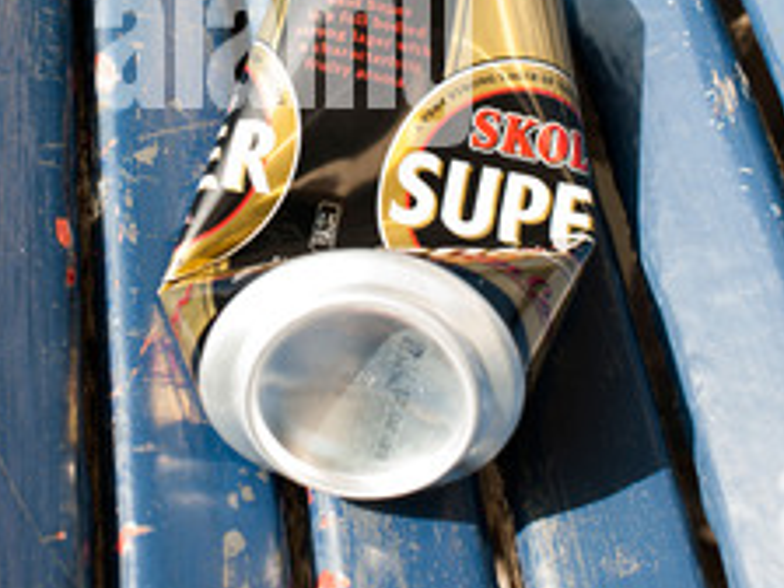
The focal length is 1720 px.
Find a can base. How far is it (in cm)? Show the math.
Position in the image: (362, 372)
Edges: (201, 362), (523, 386)
Span in pixels = sqrt((523 - 201)^2 + (386 - 362)^2) = 323 px
Physical span ≈ 5.5 cm
Depth = focal length * physical span / span in pixels = 1720 * 5.5 / 323 = 29.3 cm
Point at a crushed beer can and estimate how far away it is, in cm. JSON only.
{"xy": [393, 187], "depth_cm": 31.6}
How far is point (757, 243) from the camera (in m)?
0.344
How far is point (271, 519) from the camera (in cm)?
32.4
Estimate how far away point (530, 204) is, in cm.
31.4
